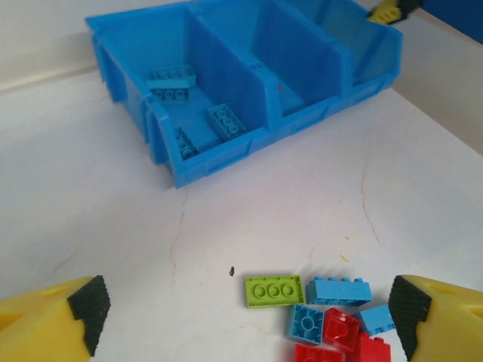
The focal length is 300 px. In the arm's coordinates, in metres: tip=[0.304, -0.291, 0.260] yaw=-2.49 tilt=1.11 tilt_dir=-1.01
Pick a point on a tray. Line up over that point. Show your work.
Tray: at (226, 154)
Going straight down, the gripper lands: below the image
Gap right in the image: about 0.009 m
Gap up in the image: about 0.223 m
Image right, in the arm's axes = (cos(yaw), sin(yaw)) = (cos(-2.49), sin(-2.49)) = (-0.795, -0.606)
Image up, in the arm's axes = (-sin(yaw), cos(yaw)) = (0.606, -0.795)
Move = gap right * image right + gap up * image up = 0.009 * (-0.795, -0.606) + 0.223 * (0.606, -0.795) = (0.128, -0.183) m
Goal = tip + move = (0.304, -0.291) + (0.128, -0.183) = (0.432, -0.474) m
Length of the move = sqrt(0.128^2 + (-0.183)^2) = 0.223 m
Lined up to begin with (within 0.02 m)? 0.223 >= 0.02, so no
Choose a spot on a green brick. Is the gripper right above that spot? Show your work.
Green brick: at (274, 290)
Going straight down, the gripper lands: below the image
Gap right in the image: about 0.072 m
Gap up in the image: about 0.072 m
Image right, in the arm's axes = (cos(yaw), sin(yaw)) = (cos(-2.49), sin(-2.49)) = (-0.795, -0.606)
Image up, in the arm's axes = (-sin(yaw), cos(yaw)) = (0.606, -0.795)
Move = gap right * image right + gap up * image up = 0.072 * (-0.795, -0.606) + 0.072 * (0.606, -0.795) = (-0.014, -0.101) m
Goal = tip + move = (0.304, -0.291) + (-0.014, -0.101) = (0.290, -0.392) m
Length of the move = sqrt((-0.014)^2 + (-0.101)^2) = 0.102 m
Lined up (within 0.02 m)? 0.102 >= 0.02, so no
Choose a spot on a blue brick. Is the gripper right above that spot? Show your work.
Blue brick: at (338, 290)
Going straight down, the gripper lands: below the image
Gap right in the image: about 0.137 m
Gap up in the image: about 0.069 m
Image right, in the arm's axes = (cos(yaw), sin(yaw)) = (cos(-2.49), sin(-2.49)) = (-0.795, -0.606)
Image up, in the arm's axes = (-sin(yaw), cos(yaw)) = (0.606, -0.795)
Move = gap right * image right + gap up * image up = 0.137 * (-0.795, -0.606) + 0.069 * (0.606, -0.795) = (-0.067, -0.138) m
Goal = tip + move = (0.304, -0.291) + (-0.067, -0.138) = (0.237, -0.429) m
Length of the move = sqrt((-0.067)^2 + (-0.138)^2) = 0.153 m
Lined up (within 0.02 m)? 0.153 >= 0.02, so no
